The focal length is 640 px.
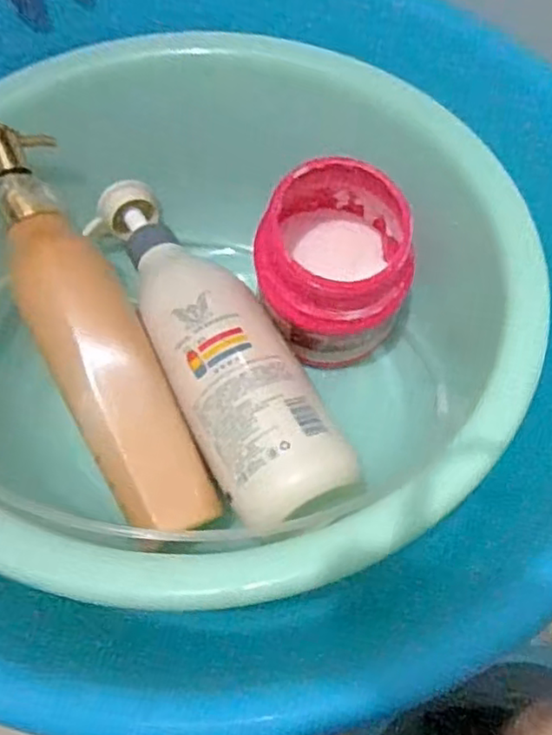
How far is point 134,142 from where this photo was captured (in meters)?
0.47

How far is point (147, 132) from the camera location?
0.47 meters

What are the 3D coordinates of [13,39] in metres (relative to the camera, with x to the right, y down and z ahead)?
(-0.150, -0.184, 0.447)

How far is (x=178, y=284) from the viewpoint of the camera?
41.7cm

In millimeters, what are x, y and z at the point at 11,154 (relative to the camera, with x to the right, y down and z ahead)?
(-146, -113, 418)

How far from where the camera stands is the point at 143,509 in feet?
1.15

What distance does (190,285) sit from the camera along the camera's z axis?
1.356 ft

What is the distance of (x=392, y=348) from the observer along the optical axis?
1.541 feet

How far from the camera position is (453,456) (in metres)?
0.29

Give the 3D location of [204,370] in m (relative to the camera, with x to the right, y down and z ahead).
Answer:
(-0.038, 0.008, 0.382)

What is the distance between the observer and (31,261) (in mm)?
374

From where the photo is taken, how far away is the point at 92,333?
368mm
